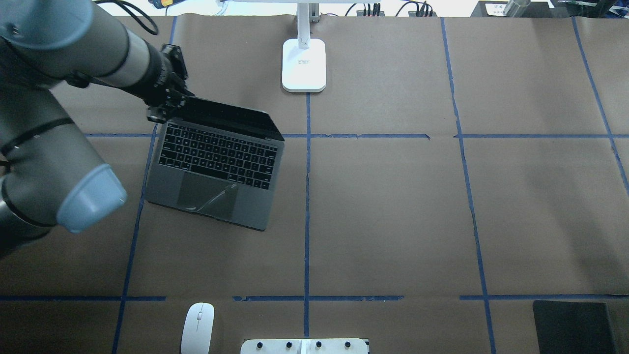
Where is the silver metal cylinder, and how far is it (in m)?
(514, 8), 1.069 m
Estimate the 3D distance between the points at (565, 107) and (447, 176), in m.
0.403
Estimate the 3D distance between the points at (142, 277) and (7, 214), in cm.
44.4
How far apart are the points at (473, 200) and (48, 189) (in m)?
0.817
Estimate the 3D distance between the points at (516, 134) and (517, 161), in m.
0.074
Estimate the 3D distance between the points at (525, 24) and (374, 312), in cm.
94.6
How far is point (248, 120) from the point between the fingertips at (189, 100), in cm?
20.2
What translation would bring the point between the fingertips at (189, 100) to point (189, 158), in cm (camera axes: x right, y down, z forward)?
-7.0, 9.8, 18.7
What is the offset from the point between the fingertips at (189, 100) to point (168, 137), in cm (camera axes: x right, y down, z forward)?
-12.4, 4.7, 19.5
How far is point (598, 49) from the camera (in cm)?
100.5
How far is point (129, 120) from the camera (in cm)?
90.8
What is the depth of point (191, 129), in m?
0.824
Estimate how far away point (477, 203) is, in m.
0.832
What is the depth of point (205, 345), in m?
0.701
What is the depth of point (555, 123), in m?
0.913
